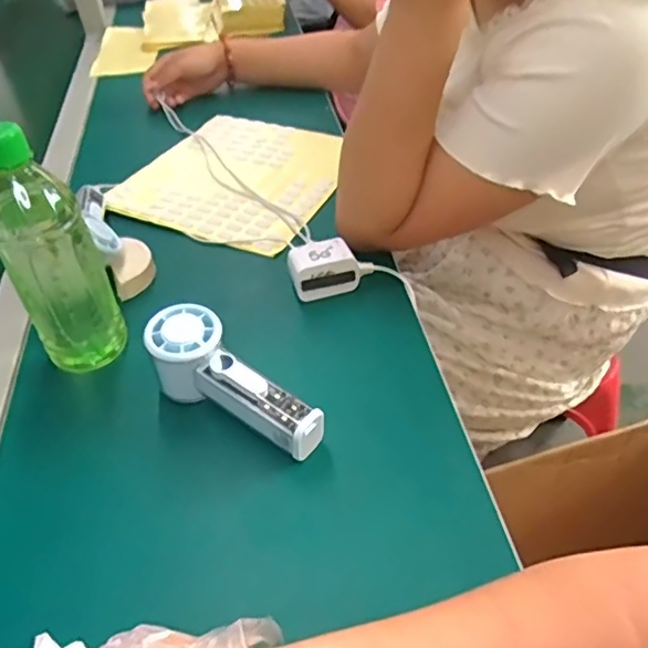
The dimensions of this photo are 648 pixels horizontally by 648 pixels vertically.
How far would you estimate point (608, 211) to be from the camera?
606mm

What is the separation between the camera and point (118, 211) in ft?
2.252

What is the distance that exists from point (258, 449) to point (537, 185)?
1.021 feet

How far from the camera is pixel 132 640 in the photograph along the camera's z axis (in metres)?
0.283

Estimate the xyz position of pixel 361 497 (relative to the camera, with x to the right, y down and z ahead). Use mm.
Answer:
(26, 120, 436)

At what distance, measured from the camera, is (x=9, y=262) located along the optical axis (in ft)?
1.492

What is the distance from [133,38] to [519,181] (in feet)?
2.739

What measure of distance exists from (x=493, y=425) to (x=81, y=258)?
0.549m

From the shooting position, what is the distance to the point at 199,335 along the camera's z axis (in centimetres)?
46.8

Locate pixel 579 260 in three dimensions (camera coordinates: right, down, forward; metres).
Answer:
(0.273, -0.068, 0.669)

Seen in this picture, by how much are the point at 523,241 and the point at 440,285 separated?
109 millimetres

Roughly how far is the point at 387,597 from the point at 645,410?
106.0 cm

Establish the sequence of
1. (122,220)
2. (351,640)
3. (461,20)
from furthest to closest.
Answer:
(122,220) → (461,20) → (351,640)

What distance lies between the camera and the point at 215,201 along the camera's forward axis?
70.1 centimetres

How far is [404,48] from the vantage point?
1.588 ft

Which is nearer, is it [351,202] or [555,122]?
[555,122]

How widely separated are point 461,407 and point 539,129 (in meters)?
0.366

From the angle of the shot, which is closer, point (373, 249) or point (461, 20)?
point (461, 20)

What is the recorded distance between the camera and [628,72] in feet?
1.549

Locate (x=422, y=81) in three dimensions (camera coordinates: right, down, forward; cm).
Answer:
(7.8, -19.2, 49.6)

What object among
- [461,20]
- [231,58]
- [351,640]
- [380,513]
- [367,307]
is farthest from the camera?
[231,58]

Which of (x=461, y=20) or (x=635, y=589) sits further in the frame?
(x=461, y=20)

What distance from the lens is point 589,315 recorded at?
2.228 feet
